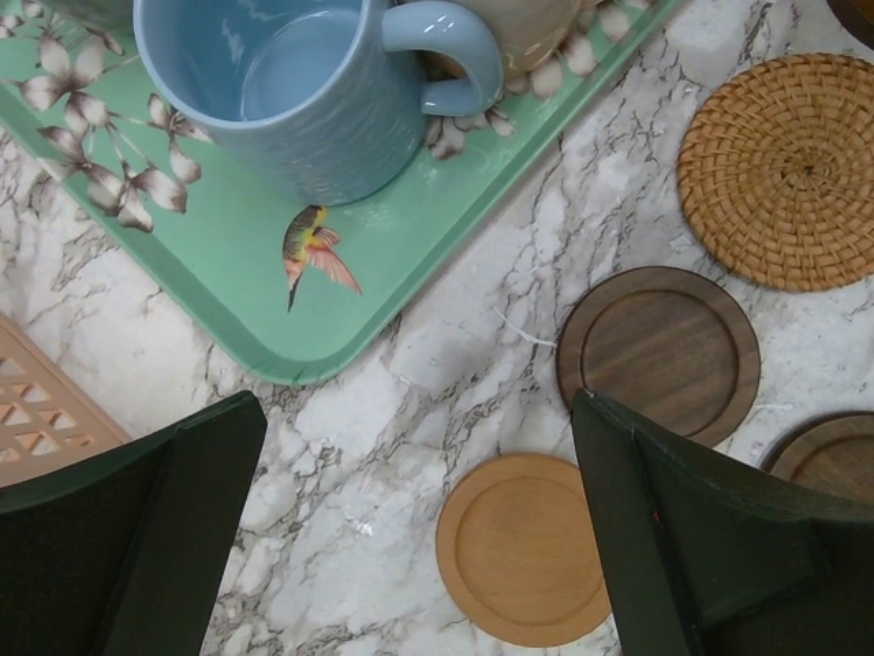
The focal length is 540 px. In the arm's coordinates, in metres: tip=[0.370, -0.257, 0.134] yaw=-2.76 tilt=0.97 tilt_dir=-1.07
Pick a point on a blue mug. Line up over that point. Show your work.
Blue mug: at (298, 55)
Where the gripper would land: (465, 392)
Offset right in the image ≈ -0.083 m
Offset up in the image ≈ 0.172 m
Image right, in the arm's axes = (cos(yaw), sin(yaw)) = (cos(-2.76), sin(-2.76)) = (-0.928, -0.372)
Image up, in the arm's axes = (-sin(yaw), cos(yaw)) = (0.372, -0.928)
Move = offset right × image right + offset up × image up = -0.083 × (-0.928, -0.372) + 0.172 × (0.372, -0.928) = (0.141, -0.129) m
Target = tip + move = (0.370, -0.257) + (0.141, -0.129) = (0.511, -0.386) m
Length of the move = √(0.141² + (-0.129)²) = 0.191 m
Already lined up (within 0.02 m)? 0.191 ≥ 0.02, so no
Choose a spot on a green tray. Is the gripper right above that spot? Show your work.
Green tray: at (79, 103)
Where the gripper would land: (465, 392)
Offset right in the image ≈ -0.215 m
Offset up in the image ≈ 0.160 m
Image right, in the arm's axes = (cos(yaw), sin(yaw)) = (cos(-2.76), sin(-2.76)) = (-0.928, -0.372)
Image up, in the arm's axes = (-sin(yaw), cos(yaw)) = (0.372, -0.928)
Move = offset right × image right + offset up × image up = -0.215 × (-0.928, -0.372) + 0.160 × (0.372, -0.928) = (0.259, -0.069) m
Target = tip + move = (0.370, -0.257) + (0.259, -0.069) = (0.629, -0.326) m
Length of the move = √(0.259² + (-0.069)²) = 0.268 m
Lined up (within 0.02 m)? 0.268 ≥ 0.02, so no
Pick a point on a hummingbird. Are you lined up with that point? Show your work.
Hummingbird: at (307, 242)
Where the gripper would land: (465, 392)
Offset right in the image ≈ -0.079 m
Offset up in the image ≈ 0.076 m
Image right, in the arm's axes = (cos(yaw), sin(yaw)) = (cos(-2.76), sin(-2.76)) = (-0.928, -0.372)
Image up, in the arm's axes = (-sin(yaw), cos(yaw)) = (0.372, -0.928)
Move = offset right × image right + offset up × image up = -0.079 × (-0.928, -0.372) + 0.076 × (0.372, -0.928) = (0.102, -0.041) m
Target = tip + move = (0.370, -0.257) + (0.102, -0.041) = (0.472, -0.298) m
Length of the move = √(0.102² + (-0.041)²) = 0.110 m
Lined up (within 0.02 m)? 0.110 ≥ 0.02, so no
